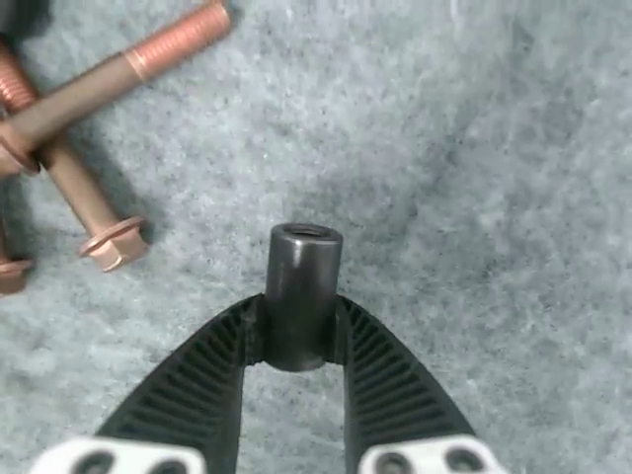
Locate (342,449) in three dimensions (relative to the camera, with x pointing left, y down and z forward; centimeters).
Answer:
(-0.6, 7.2, 15.2)

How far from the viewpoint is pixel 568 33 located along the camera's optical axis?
0.433ft

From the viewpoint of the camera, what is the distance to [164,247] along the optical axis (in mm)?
139

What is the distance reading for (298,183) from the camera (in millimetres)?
137

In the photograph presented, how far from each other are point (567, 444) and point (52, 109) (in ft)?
0.626

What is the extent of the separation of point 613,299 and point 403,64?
10.2 cm

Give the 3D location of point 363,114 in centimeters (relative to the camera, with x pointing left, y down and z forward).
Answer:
(-1.2, -3.7, 13.5)

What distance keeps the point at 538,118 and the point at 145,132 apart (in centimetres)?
11.9

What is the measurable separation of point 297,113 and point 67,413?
0.122m

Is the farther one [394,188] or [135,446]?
[394,188]

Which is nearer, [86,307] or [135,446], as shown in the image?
[135,446]

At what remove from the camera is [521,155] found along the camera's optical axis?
0.451ft

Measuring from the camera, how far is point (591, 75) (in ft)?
0.439

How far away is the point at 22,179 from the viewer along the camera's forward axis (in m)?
0.134

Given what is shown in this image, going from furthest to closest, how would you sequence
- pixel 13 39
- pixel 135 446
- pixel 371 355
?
pixel 13 39 → pixel 371 355 → pixel 135 446

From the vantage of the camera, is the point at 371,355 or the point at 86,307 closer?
the point at 371,355

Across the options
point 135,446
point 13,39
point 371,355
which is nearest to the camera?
point 135,446

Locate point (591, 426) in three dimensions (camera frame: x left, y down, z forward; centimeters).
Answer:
(-9.1, 6.5, 15.3)

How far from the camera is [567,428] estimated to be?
153mm

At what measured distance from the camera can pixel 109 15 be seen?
5.05 inches

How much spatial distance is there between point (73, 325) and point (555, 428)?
0.536ft

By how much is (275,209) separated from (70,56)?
0.074 m

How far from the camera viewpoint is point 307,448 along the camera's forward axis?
0.150 metres
